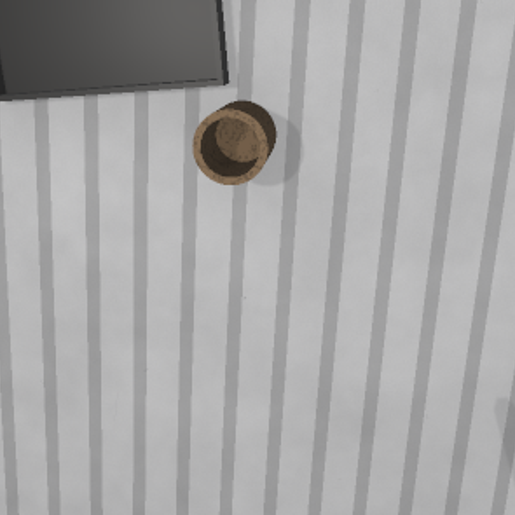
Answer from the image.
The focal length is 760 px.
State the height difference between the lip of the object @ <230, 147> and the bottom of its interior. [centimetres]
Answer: Approximately 4.6 cm
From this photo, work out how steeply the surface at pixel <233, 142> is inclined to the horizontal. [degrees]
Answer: Approximately 0°
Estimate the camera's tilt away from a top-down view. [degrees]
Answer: Approximately 17°
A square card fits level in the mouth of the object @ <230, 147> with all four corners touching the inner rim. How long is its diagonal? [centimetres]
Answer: Approximately 2.8 cm
